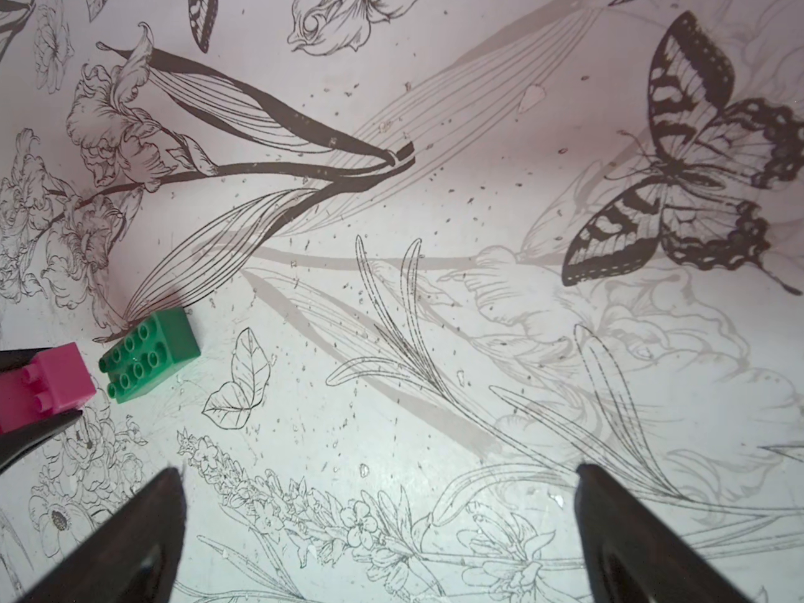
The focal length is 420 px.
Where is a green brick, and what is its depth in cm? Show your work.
Pixel: (158, 347)
Edges: (131, 331), (165, 379)
Apparent span = √((165 − 131)² + (379 − 331)²) = 59 px
Physical span ≈ 3.5 cm
Depth = focal length × physical span / apparent span = 420 × 3.5 / 59 = 24.9 cm
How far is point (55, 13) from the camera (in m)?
0.312
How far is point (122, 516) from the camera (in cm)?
7.8
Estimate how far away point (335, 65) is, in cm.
20.2
